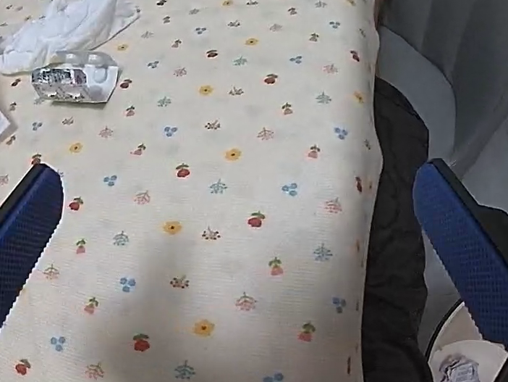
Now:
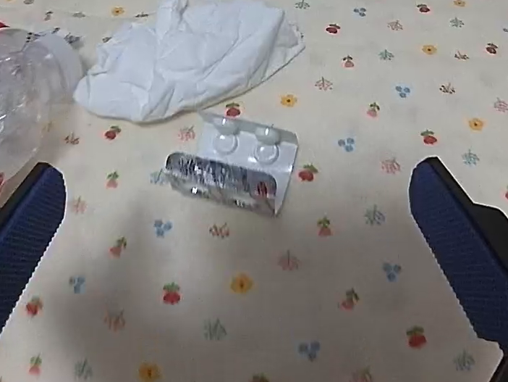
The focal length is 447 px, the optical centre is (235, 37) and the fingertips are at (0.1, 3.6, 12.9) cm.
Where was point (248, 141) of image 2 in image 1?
[91, 71]
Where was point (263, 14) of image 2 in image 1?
out of view
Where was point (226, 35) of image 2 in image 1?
[81, 11]
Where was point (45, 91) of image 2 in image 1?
out of view
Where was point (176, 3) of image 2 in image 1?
[57, 3]
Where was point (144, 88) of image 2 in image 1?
[32, 51]
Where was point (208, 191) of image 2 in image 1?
[56, 92]
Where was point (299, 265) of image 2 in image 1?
[112, 133]
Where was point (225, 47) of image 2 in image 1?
[80, 19]
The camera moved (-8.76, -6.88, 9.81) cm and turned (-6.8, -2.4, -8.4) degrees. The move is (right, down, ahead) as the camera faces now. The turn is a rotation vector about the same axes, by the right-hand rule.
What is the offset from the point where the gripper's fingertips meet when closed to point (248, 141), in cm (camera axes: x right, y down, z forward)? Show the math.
Match in image 1: (91, 71)
Lens distortion: small
Corrected for the turn = (91, 71) rotated by (6.8, 2.4, 8.4) degrees = (112, -2)
Disparity in y = -2 - 141 = -143 px
Pixels from centre = -2 - 37 = -39 px
Depth = (focal length · move down - pixels from centre · move ahead) / disparity = (447 · (-6.88) - (-39) · 9.81) / (-143) = (-3075.36 - (-382.59)) / (-143) = -2692.77 / (-143) = 18.8 cm
Right of the camera = (x - centre x) · depth / focal length = (248 - 235) · 18.8 / 447 = 0.5 cm
Down from the camera = (y - centre y) · depth / focal length = (141 - 37) · 18.8 / 447 = 4.4 cm
Offset = (right, down, depth) - fingertips = (0.5, 4.4, 18.8) - (0.1, 3.6, 12.9) = (0.4, 0.8, 5.9) cm
Would closing now pinch that exact spot? no
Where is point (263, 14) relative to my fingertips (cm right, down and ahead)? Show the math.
Match in image 1: out of view, so can't triangulate
Depth ≈ 21.3 cm
Right of the camera = (x - centre x) · depth / focal length = (263 - 235) · 21.3 / 447 = 1.3 cm
Down from the camera = (y - centre y) · depth / focal length = (14 - 37) · 21.3 / 447 = -1.1 cm
Offset = (right, down, depth) - fingertips = (1.3, -1.1, 21.3) - (0.1, 3.6, 12.9) = (1.2, -4.7, 8.4) cm
Would closing now pinch that exact spot? no
